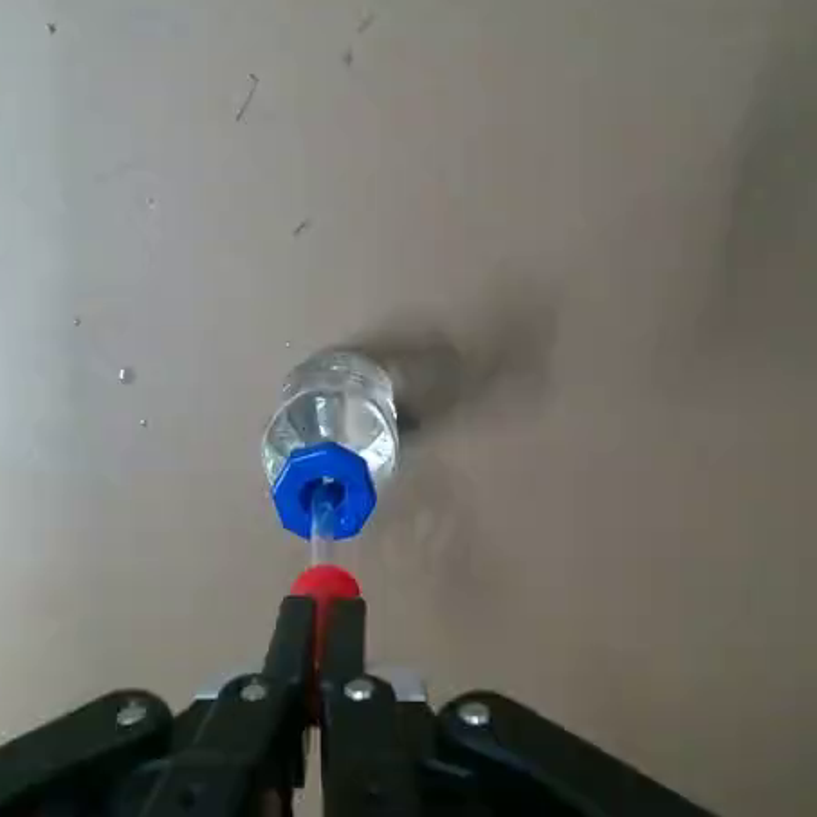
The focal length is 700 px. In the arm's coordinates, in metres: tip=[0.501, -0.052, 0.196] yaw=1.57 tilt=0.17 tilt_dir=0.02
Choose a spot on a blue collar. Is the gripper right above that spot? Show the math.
Blue collar: pixel (325, 484)
Spot straight below the gripper: (339, 472)
Error right in the picture ~ -0.005 m
Error up in the picture ~ -0.006 m
Picture right, in the arm's axes = (cos(yaw), sin(yaw)) = (cos(1.57), sin(1.57)) = (0.001, 1.000)
Picture up, in the arm's axes = (-sin(yaw), cos(yaw)) = (-1.000, 0.001)
Move = error right * picture right + error up * picture up = -0.005 * (0.001, 1.000) + (-0.006) * (-1.000, 0.001) = (0.006, -0.005) m
Target = tip + move = (0.501, -0.052) + (0.006, -0.005) = (0.507, -0.057) m
Length of the move = sqrt(0.006**2 + (-0.005)**2) = 0.008 m
Lined up (within 0.02 m)? 0.008 < 0.02, so yes
